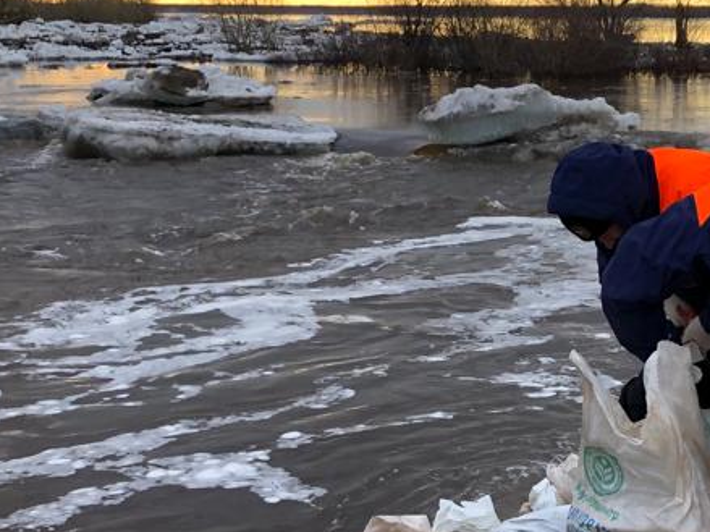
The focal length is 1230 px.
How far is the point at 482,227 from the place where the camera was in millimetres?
10617

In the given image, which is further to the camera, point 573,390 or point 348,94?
point 348,94

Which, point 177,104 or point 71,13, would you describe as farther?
point 71,13

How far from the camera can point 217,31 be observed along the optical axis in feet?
187

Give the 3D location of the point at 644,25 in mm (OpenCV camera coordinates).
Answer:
(8518, -7084, 36407)

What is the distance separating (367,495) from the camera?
4.30 meters

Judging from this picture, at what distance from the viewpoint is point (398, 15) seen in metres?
34.8

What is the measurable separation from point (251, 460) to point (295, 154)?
37.5 ft

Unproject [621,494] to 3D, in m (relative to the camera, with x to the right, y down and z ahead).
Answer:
(0.49, 0.42, 2.21)

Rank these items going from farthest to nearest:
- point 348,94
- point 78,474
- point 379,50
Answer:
point 379,50 > point 348,94 > point 78,474

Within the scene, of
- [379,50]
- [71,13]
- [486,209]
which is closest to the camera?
[486,209]

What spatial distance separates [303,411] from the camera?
17.4 ft

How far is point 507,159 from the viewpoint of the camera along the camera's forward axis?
15877mm

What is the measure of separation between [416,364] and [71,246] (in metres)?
4.44

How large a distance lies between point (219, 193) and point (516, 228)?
355 cm

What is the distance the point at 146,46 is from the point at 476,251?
3700cm

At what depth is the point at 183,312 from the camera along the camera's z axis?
7.36 metres

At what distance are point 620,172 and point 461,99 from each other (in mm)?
13835

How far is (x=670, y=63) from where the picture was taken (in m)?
33.2

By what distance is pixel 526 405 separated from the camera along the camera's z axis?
208 inches

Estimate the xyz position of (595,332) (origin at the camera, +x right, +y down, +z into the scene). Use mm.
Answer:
(1308, 355, 6623)

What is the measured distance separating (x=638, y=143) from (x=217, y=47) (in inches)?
1259

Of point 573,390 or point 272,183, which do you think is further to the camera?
point 272,183
